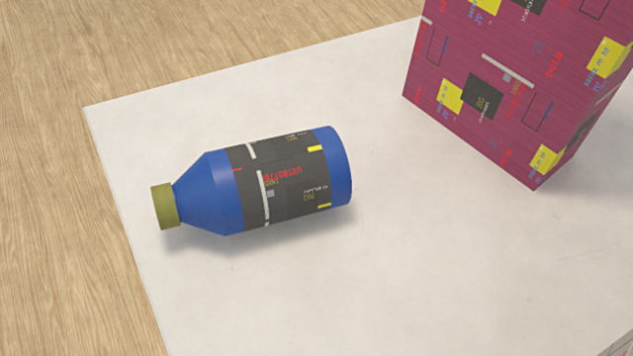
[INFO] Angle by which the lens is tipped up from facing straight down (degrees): 39
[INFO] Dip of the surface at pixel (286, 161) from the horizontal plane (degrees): 18
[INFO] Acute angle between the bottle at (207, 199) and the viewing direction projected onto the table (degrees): 66
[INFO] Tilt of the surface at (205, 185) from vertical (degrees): 51
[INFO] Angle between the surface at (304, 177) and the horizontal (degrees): 43
